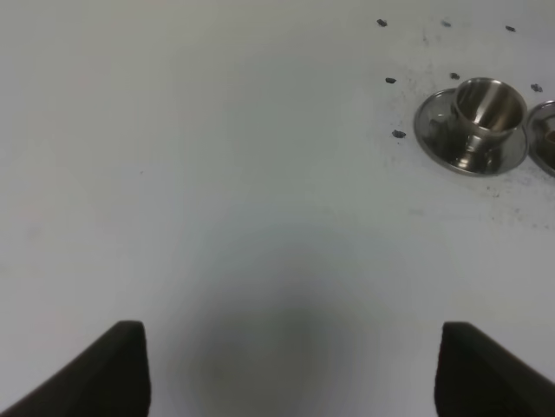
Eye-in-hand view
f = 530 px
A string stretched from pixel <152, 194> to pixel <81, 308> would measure 9.4 cm.
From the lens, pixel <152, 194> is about 38.7 cm away.
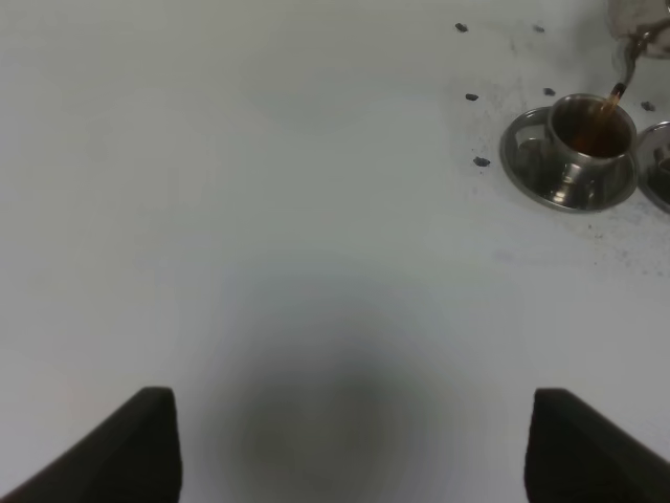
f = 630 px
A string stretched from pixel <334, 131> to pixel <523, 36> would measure 18.8 cm.
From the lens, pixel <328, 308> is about 36.7 cm away.
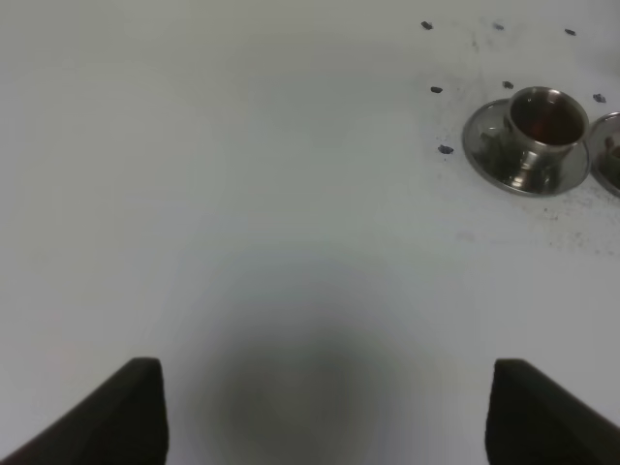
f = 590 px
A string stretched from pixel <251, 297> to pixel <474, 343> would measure 13.7 cm.
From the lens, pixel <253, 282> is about 36.6 cm away.
